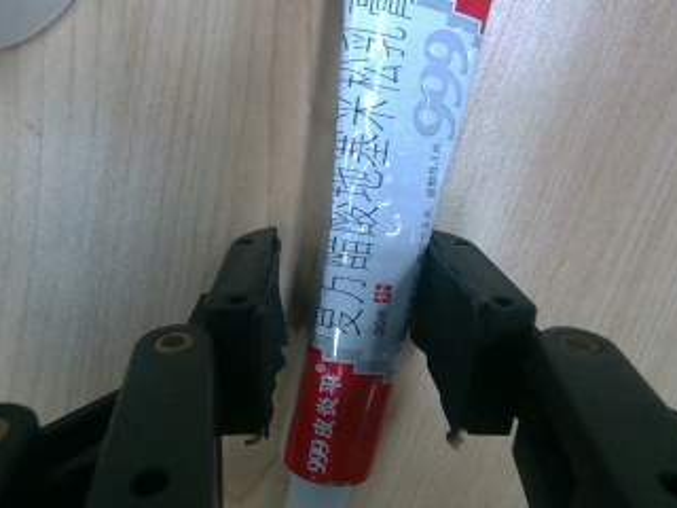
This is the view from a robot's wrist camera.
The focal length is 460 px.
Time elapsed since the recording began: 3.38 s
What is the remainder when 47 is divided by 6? The remainder is 5.
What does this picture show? A red and pale blue-white tube with Chinese writing sits between the two black jaws of a gripper, over a wood-grain surface.
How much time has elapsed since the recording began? 3.38 s
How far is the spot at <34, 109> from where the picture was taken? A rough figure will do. 4 inches
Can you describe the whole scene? Two black gripper jaws reach in from the bottom of the view, one on each side of a tube printed with Chinese characters and the number 999. The surface underneath has a light wood grain. Part of a pale, rounded object shows in the top left corner.
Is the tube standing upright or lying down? Lying down
